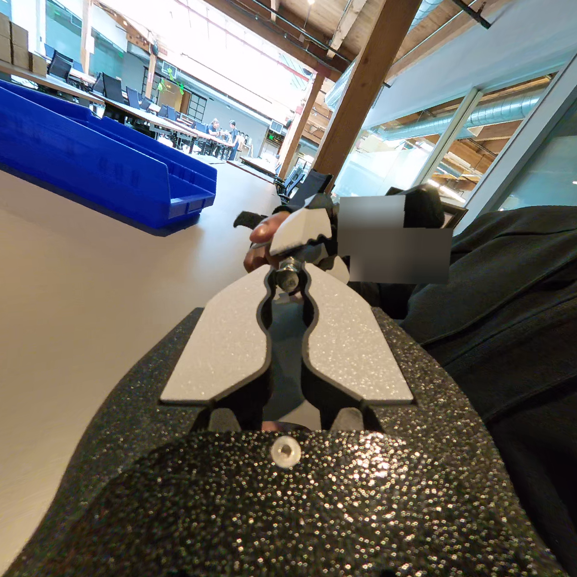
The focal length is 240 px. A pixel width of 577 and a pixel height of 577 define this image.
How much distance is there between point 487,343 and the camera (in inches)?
8.03

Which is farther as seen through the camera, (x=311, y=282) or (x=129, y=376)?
(x=311, y=282)

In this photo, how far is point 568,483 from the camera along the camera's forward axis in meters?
0.144

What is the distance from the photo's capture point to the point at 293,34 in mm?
4600

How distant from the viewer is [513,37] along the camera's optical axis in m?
2.118

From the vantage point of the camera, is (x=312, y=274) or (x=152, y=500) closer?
(x=152, y=500)

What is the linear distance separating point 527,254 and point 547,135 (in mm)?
2313

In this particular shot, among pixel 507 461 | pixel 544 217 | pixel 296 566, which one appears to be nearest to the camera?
pixel 296 566

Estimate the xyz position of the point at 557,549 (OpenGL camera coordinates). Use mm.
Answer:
(150, -145, -135)

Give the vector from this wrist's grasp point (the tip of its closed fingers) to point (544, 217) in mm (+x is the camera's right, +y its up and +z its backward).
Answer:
(295, 72, -134)

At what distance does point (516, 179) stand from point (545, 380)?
2346 mm

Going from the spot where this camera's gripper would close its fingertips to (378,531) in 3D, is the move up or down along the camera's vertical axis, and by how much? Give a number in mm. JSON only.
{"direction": "down", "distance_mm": 50}

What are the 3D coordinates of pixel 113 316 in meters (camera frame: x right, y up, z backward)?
(-0.154, -0.024, -0.213)

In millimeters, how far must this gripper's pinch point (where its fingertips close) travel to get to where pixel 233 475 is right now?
108

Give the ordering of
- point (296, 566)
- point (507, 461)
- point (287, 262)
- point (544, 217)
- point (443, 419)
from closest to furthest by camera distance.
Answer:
1. point (296, 566)
2. point (443, 419)
3. point (287, 262)
4. point (507, 461)
5. point (544, 217)

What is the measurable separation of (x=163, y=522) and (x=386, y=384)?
57mm

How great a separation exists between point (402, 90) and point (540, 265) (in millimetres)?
5250

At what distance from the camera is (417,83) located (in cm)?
356.2

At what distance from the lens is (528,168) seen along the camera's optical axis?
172.3cm

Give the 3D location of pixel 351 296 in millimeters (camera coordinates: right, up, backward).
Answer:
(27, -3, -104)

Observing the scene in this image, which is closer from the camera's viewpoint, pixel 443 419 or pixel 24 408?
pixel 443 419

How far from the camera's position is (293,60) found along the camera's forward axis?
15.917 ft

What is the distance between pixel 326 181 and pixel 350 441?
3.296ft

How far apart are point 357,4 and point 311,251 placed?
16.342 feet

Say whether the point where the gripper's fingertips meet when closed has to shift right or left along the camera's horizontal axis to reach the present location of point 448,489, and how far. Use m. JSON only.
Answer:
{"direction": "right", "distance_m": 0.030}

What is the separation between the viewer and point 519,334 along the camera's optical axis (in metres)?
0.193

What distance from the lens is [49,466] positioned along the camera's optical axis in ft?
0.391
